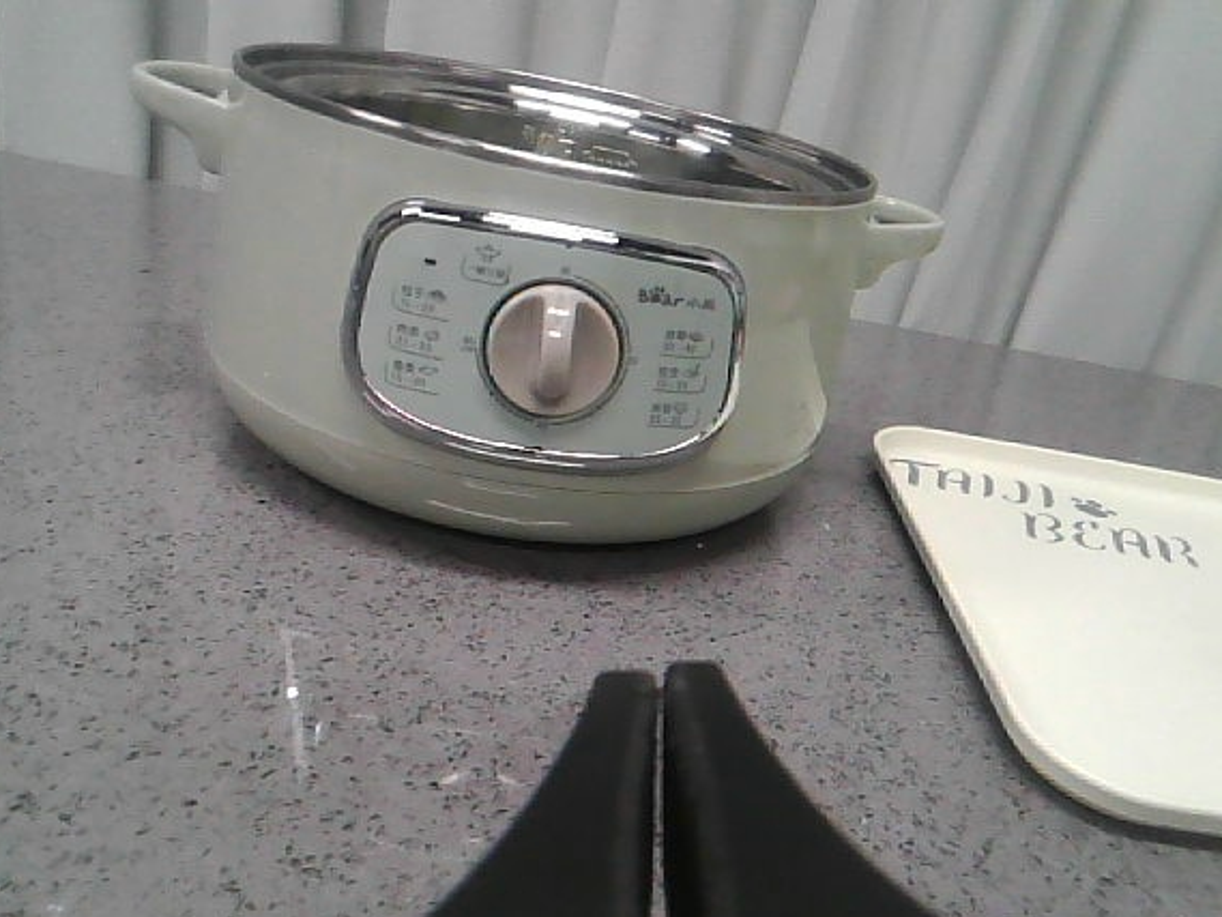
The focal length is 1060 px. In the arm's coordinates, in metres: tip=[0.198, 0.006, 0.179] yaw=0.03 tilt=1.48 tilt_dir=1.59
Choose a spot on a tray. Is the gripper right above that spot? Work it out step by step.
Tray: at (1160, 623)
Spot straight below the gripper: below the image
Gap right in the image: about 0.224 m
Gap up in the image: about 0.240 m
Image right, in the arm's axes = (cos(yaw), sin(yaw)) = (cos(0.03), sin(0.03)) = (1.000, 0.030)
Image up, in the arm's axes = (-sin(yaw), cos(yaw)) = (-0.030, 1.000)
Move = gap right * image right + gap up * image up = 0.224 * (1.000, 0.030) + 0.240 * (-0.030, 1.000) = (0.217, 0.247) m
Goal = tip + move = (0.198, 0.006) + (0.217, 0.247) = (0.415, 0.253) m
Distance to move = sqrt(0.217^2 + 0.247^2) = 0.329 m
Lined up (within 0.02 m)? 0.329 >= 0.02, so no
